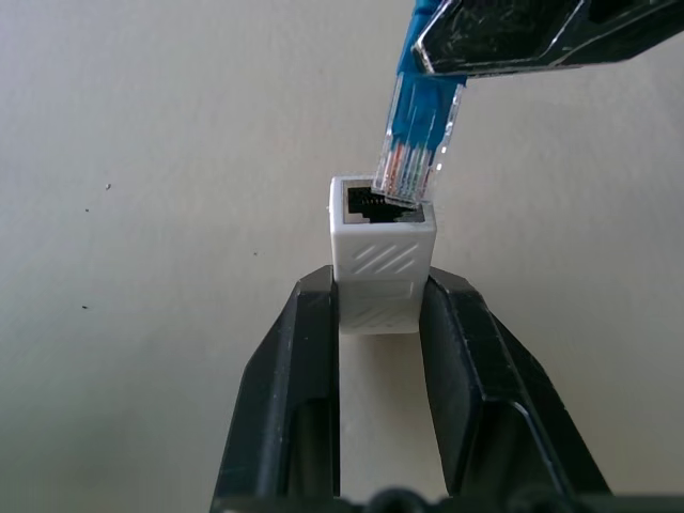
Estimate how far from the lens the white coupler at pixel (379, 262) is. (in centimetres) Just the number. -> 8.6
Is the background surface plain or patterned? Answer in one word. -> Plain
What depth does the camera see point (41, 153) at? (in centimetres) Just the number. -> 13.7
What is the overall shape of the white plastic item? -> Boxy, like a rectangular block
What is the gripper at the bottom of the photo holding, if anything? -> It is holding a white network cable coupler between its two black fingers.
